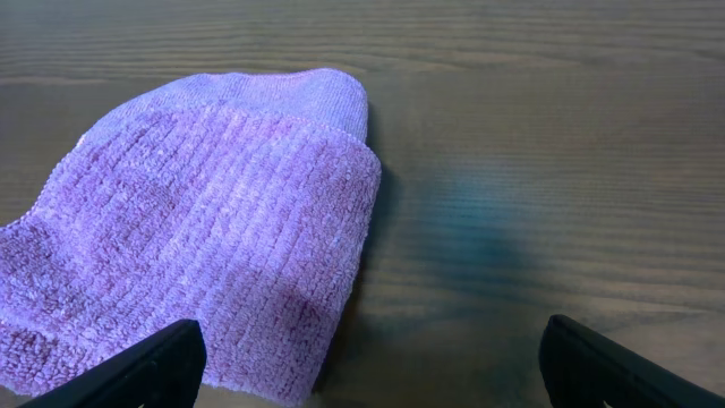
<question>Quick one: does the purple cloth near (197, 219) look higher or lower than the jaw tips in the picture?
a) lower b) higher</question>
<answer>b</answer>
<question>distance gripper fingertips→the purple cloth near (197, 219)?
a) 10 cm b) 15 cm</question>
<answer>a</answer>
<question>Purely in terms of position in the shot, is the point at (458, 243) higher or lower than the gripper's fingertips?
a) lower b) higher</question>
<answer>b</answer>
